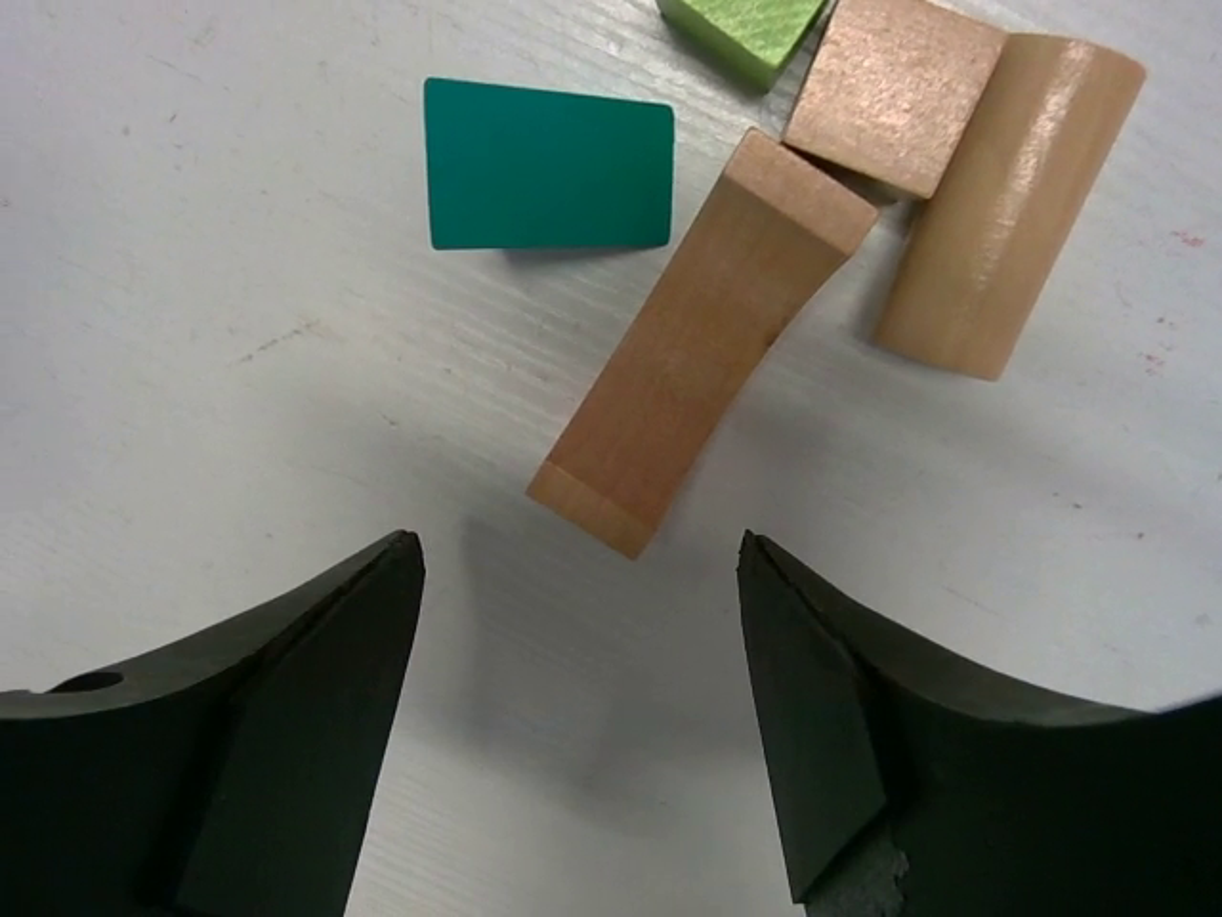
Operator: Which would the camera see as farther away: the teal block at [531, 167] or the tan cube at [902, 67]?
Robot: the teal block
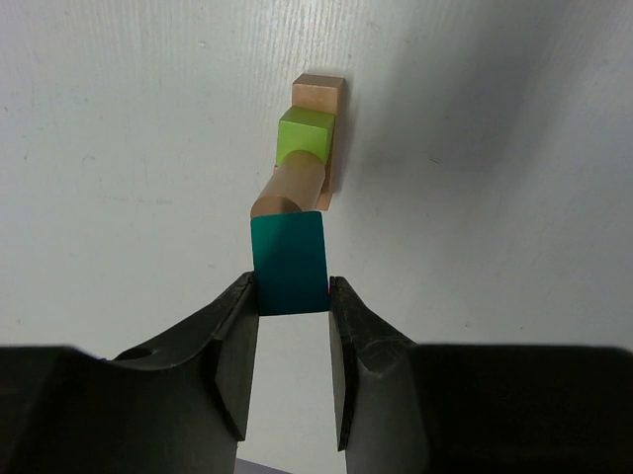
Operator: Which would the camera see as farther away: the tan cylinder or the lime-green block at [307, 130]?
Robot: the lime-green block
